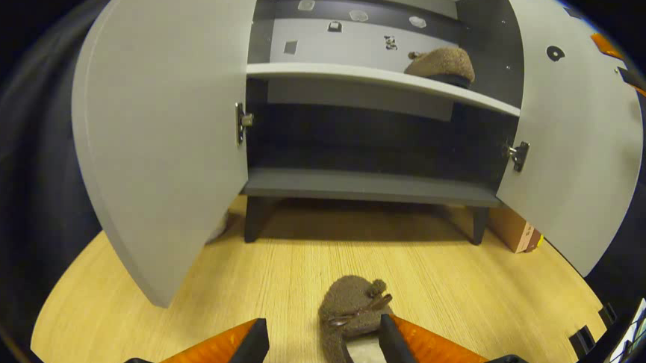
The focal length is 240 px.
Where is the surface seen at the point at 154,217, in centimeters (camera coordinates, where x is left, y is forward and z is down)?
(11.8, 13.6, 2.4)

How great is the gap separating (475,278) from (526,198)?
0.189 meters

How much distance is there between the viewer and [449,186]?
395mm

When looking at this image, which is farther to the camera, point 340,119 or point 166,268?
point 340,119

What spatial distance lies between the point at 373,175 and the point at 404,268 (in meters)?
0.188

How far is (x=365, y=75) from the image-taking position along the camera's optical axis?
0.302 m

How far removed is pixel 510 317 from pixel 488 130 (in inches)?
16.99

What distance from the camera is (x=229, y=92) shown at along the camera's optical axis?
0.825 ft

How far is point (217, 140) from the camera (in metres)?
0.239

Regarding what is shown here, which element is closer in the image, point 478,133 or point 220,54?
point 220,54

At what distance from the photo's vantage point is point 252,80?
0.369 meters

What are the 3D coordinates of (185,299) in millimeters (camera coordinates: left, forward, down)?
(189, 246, 174)

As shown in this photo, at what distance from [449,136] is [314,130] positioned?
388 millimetres

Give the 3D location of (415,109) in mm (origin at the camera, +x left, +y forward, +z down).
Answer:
(-249, 595, -231)

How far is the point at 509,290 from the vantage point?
0.293m

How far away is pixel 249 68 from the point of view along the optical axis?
29.1 cm

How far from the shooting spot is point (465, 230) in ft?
1.578

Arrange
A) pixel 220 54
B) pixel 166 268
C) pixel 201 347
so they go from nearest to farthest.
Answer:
pixel 201 347 → pixel 166 268 → pixel 220 54

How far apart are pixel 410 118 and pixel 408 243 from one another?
0.383 m

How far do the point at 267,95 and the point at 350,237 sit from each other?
0.422 meters

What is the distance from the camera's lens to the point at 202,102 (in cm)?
19.4

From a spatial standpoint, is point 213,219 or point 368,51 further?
point 368,51

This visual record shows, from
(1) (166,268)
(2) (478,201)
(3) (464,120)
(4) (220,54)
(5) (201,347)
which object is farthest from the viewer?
(3) (464,120)
